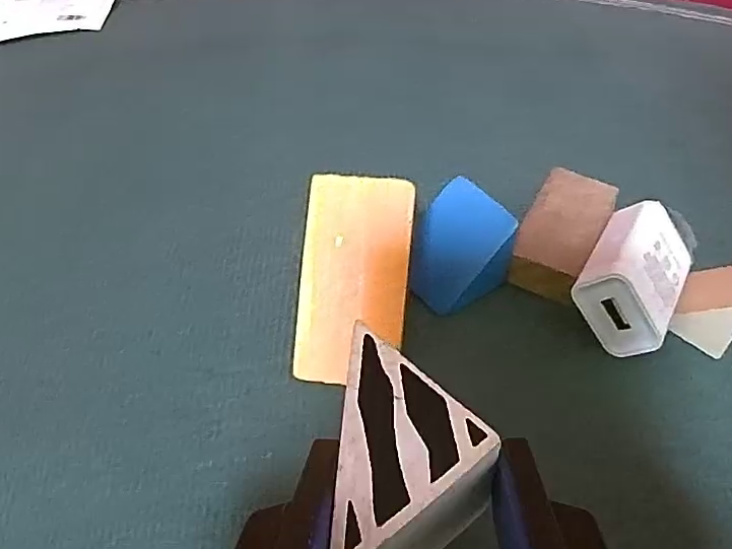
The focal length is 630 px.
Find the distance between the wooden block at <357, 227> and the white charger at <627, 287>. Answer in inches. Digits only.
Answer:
3.1
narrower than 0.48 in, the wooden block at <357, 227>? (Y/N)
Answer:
N.
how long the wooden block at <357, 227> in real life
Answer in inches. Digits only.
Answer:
2.2
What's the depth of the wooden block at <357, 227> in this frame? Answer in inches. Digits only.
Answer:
6.7
